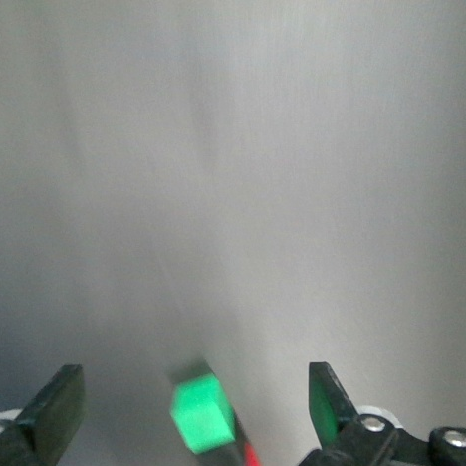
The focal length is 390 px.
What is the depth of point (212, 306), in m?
0.302
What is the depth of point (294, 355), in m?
0.312
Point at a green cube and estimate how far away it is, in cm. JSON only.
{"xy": [202, 413], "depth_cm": 27.8}
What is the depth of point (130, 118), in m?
0.270
